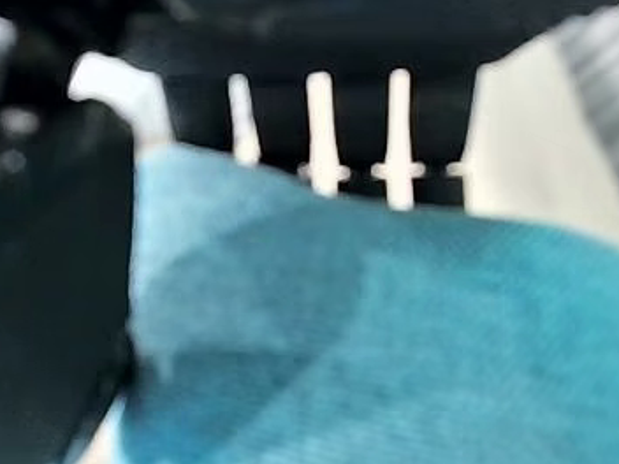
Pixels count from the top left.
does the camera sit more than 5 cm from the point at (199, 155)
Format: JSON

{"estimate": true}

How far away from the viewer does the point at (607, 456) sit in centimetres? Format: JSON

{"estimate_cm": 8.1}

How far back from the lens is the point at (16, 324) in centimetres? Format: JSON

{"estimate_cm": 7.4}

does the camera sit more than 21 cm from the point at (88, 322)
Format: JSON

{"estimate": false}

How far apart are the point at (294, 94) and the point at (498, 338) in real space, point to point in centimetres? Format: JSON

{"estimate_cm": 5.8}

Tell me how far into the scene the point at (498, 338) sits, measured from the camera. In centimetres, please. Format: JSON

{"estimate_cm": 9.1}

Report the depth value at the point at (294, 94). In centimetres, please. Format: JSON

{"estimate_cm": 10.2}

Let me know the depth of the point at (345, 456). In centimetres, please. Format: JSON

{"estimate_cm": 9.1}

